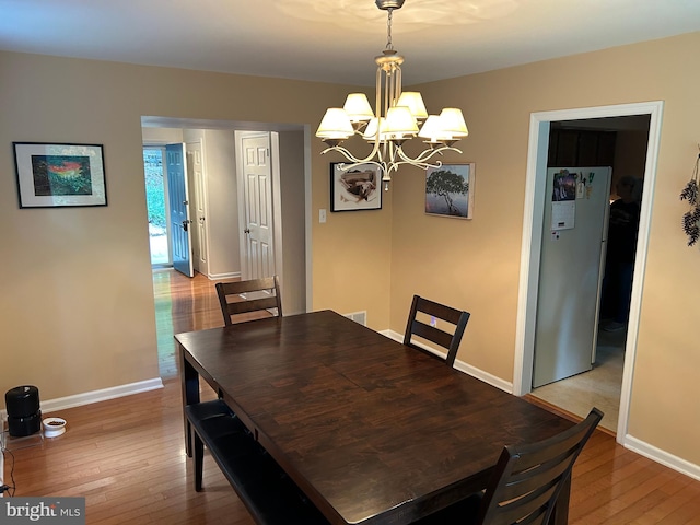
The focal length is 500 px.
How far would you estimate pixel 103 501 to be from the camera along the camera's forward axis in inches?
98.7

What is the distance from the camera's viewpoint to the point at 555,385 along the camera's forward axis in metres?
3.87

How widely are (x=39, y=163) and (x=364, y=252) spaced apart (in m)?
2.62

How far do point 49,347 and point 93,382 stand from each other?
0.39 metres

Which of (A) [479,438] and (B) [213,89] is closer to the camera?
(A) [479,438]

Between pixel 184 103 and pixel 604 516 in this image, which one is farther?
pixel 184 103

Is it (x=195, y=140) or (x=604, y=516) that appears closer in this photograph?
(x=604, y=516)

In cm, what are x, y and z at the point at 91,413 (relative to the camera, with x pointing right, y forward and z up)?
(-177, 340, -104)

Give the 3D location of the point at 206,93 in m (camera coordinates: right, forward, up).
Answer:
(-1.04, 3.60, 1.23)

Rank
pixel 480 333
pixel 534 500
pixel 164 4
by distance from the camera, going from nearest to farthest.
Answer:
pixel 534 500, pixel 164 4, pixel 480 333

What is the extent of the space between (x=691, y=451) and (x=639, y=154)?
3456mm

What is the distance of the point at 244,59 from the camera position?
319cm

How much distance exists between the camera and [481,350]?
3.95 meters

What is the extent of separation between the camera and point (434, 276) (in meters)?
4.26

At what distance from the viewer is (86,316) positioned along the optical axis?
3.44 m

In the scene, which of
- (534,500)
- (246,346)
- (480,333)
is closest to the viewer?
(534,500)

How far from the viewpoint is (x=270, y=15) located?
88.3 inches

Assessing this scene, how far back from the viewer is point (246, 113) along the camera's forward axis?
379cm

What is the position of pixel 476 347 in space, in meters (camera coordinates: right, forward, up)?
(1.02, 3.99, -0.68)

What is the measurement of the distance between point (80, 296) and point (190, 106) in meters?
1.53

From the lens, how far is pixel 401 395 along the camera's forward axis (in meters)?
2.03

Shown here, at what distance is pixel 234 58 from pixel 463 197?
194 centimetres

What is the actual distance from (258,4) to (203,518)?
93.0 inches
